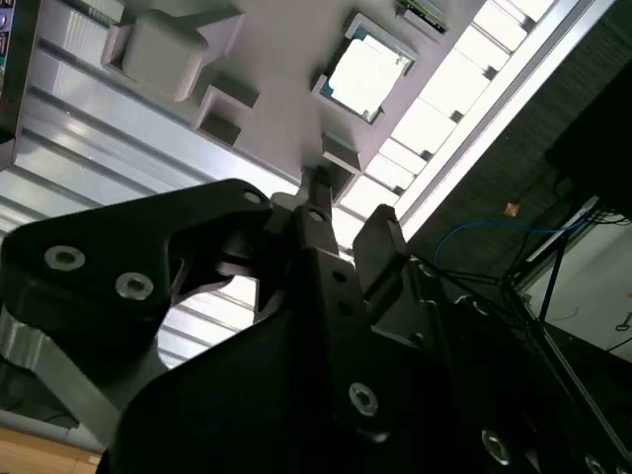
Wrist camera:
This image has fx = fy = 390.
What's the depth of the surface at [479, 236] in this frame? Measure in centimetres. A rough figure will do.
135 cm

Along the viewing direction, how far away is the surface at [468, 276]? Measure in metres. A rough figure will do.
1.42 m

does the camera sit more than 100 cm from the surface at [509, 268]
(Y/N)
Y

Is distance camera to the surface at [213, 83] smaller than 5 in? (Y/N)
N

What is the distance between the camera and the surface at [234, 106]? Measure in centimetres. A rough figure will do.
31 cm

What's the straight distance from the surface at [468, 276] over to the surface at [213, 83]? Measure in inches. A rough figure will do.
53 in

